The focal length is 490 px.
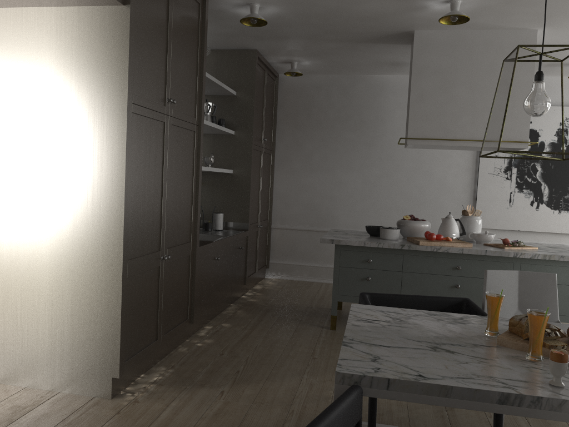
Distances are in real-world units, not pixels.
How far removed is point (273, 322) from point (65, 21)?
2.59m

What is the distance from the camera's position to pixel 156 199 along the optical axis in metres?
2.82

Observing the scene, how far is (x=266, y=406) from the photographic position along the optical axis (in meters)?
2.49

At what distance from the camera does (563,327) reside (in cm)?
207

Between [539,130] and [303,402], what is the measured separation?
4.10 m

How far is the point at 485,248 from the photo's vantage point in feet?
11.9

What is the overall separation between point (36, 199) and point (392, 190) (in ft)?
12.8

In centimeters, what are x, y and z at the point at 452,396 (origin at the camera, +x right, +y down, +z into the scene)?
(47, 52, 140)

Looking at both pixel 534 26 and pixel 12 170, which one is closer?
pixel 12 170

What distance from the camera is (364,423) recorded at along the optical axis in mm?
2302

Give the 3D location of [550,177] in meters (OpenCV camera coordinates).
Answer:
(2.79, -0.38, 5.17)

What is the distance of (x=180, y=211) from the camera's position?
3.18 metres

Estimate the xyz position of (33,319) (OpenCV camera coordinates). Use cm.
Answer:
(-129, 55, 253)

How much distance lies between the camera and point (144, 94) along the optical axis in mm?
2598

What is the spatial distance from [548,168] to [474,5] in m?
2.57

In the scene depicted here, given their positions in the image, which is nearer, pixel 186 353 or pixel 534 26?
pixel 186 353

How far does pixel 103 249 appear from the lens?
244 cm

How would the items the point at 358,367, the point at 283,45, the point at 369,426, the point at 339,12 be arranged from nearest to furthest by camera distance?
1. the point at 358,367
2. the point at 369,426
3. the point at 339,12
4. the point at 283,45

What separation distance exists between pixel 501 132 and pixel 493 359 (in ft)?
2.47

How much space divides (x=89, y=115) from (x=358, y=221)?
371 centimetres

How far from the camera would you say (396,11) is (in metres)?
3.49

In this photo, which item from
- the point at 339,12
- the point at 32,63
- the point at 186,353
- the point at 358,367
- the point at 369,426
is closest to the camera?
the point at 358,367
